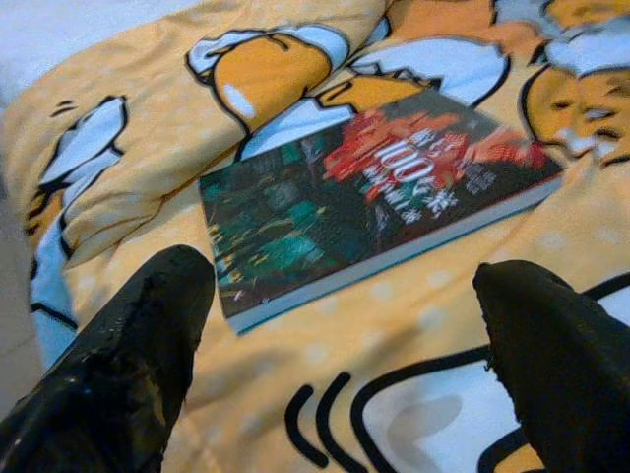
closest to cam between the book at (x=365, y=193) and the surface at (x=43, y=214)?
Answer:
Comparing how far the book at (x=365, y=193) and the surface at (x=43, y=214) are from the camera, the nearer is the book at (x=365, y=193).
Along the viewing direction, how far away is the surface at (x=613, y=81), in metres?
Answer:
The camera is separated from the surface at (x=613, y=81) by 0.286 m.
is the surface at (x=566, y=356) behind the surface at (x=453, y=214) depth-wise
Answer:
Nope
